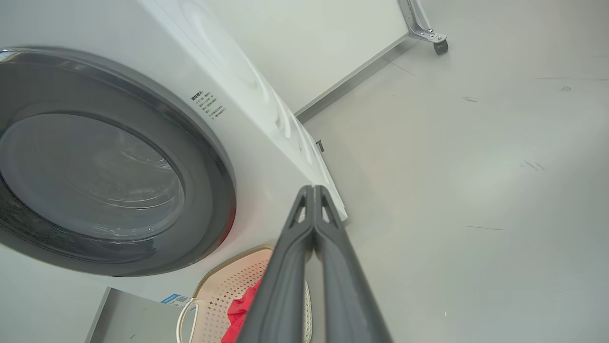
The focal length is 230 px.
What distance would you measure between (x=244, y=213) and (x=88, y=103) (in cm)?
31.7

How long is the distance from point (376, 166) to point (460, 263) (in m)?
0.354

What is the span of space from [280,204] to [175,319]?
648 mm

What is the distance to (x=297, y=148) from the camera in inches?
21.90

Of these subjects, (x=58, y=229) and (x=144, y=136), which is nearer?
(x=144, y=136)

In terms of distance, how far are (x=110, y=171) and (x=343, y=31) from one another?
876 millimetres

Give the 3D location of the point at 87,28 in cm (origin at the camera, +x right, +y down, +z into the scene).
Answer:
(-27.6, -20.1, 28.5)

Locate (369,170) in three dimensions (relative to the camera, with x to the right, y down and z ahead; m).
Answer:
(0.201, -0.049, 0.715)

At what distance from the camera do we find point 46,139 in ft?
1.221

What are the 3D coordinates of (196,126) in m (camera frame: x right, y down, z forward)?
(-0.159, -0.089, 0.349)

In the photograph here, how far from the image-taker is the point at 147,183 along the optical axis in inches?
18.81

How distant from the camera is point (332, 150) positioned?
88.5 centimetres

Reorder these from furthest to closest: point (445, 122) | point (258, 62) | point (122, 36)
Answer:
point (258, 62) → point (445, 122) → point (122, 36)

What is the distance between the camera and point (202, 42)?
0.404m

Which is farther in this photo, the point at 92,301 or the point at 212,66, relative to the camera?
the point at 92,301

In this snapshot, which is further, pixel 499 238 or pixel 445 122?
pixel 445 122

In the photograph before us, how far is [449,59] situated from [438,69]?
5.0cm

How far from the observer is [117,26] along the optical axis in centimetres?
29.1

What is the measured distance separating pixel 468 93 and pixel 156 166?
2.716ft

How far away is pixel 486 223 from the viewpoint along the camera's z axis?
17.51 inches

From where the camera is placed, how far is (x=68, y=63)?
275mm

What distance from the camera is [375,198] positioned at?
0.638 m

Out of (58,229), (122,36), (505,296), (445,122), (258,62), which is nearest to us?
(122,36)
